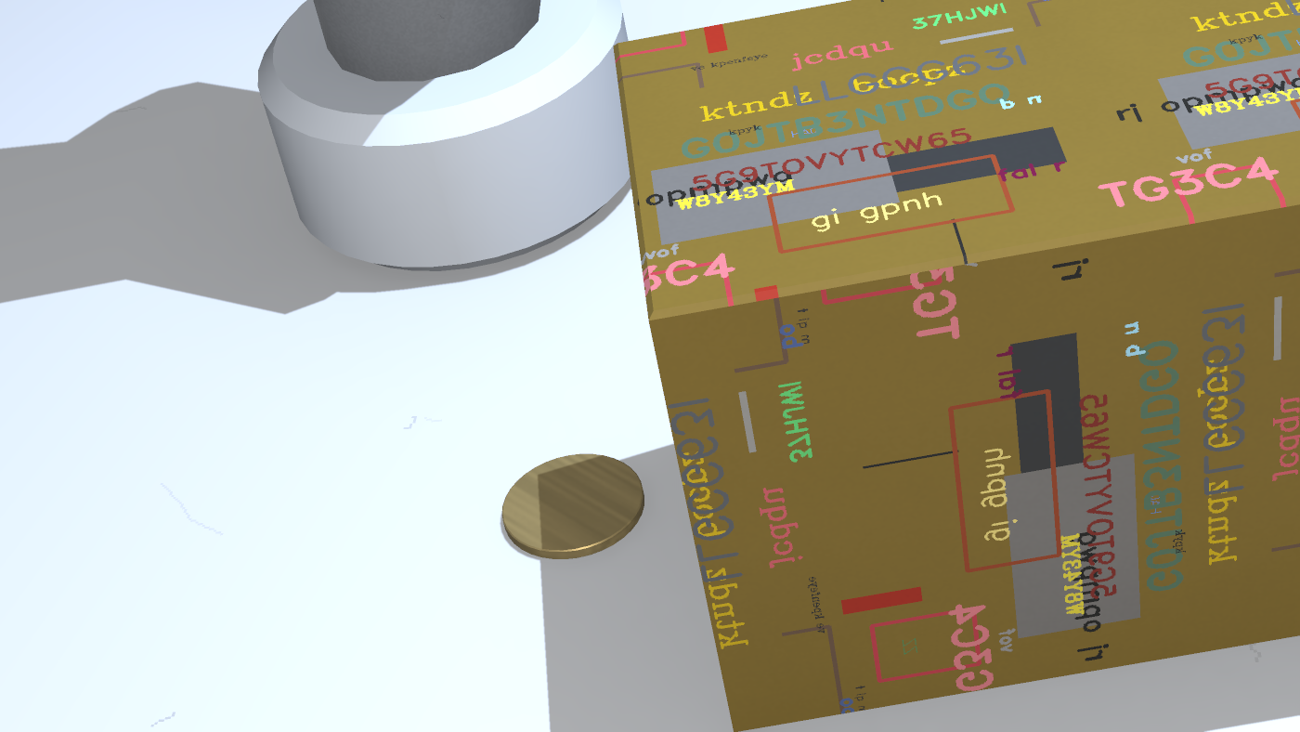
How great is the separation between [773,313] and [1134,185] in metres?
0.048

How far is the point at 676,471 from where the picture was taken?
370 mm

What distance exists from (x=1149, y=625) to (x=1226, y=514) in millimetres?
22

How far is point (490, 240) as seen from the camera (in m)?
0.416

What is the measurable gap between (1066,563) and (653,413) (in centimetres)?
9.5

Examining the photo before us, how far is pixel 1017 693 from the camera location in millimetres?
321

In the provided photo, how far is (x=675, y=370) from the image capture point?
0.925 feet

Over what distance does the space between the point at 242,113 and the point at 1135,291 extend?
253mm

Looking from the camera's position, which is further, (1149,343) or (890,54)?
(890,54)

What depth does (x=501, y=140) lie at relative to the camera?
1.327 feet

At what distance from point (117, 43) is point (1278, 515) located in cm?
30.8

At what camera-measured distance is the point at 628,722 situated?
32.9 centimetres

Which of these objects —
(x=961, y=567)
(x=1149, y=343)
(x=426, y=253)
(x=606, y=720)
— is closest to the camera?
(x=1149, y=343)

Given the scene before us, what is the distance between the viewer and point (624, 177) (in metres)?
0.430

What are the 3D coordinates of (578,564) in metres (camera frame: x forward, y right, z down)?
(0.357, -0.011, 0.031)

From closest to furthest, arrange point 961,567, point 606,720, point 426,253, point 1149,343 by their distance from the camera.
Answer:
1. point 1149,343
2. point 961,567
3. point 606,720
4. point 426,253

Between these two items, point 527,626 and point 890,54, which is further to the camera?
point 527,626

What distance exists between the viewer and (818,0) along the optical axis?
479mm

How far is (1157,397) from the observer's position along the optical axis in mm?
291

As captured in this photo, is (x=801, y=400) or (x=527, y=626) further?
(x=527, y=626)

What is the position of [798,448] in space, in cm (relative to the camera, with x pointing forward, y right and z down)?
(29.1, 1.9, 1.1)

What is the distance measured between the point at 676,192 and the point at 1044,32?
0.058 metres

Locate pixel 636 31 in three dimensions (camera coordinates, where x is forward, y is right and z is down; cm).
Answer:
(48.2, -0.3, -7.1)
